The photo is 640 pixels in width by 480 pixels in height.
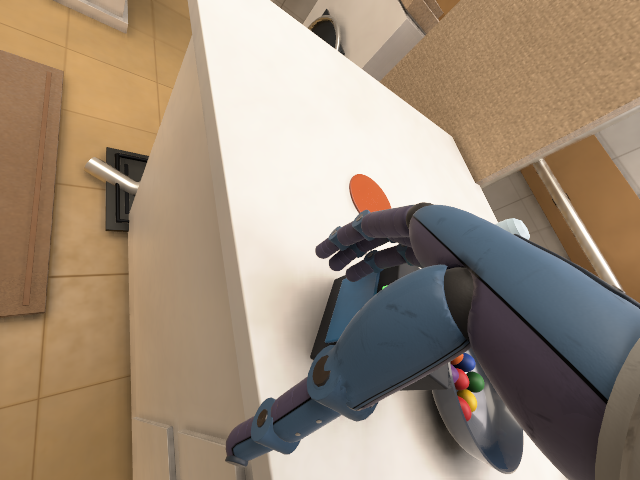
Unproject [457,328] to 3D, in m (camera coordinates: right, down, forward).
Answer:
(0.039, 0.025, 0.077)

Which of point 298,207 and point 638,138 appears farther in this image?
point 638,138

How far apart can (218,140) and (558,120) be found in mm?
1008

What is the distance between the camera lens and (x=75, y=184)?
0.86 meters

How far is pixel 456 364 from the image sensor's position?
370mm

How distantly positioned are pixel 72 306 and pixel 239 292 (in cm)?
81.1

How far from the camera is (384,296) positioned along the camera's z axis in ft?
0.29

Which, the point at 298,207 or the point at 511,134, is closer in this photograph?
the point at 298,207

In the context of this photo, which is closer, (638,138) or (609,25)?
(609,25)

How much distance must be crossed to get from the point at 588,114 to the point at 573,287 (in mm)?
1052

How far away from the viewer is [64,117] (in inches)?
35.93

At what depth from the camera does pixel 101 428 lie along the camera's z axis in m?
0.68

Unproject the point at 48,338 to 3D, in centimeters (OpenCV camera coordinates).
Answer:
(-69.5, 25.2, 68.5)

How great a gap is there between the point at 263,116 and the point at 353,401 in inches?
12.98

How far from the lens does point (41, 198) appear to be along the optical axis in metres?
0.77

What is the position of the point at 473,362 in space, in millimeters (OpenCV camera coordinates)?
(207, 165, 361)

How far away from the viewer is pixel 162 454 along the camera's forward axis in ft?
1.49

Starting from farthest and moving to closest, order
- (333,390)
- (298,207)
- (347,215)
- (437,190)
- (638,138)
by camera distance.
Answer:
(638,138) → (437,190) → (347,215) → (298,207) → (333,390)

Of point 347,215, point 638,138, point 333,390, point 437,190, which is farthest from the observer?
point 638,138

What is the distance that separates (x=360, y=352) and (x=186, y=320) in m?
0.41

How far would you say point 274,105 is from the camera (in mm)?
358

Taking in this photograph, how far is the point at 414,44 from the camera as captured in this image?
1.22 meters

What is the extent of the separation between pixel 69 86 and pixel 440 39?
4.634ft
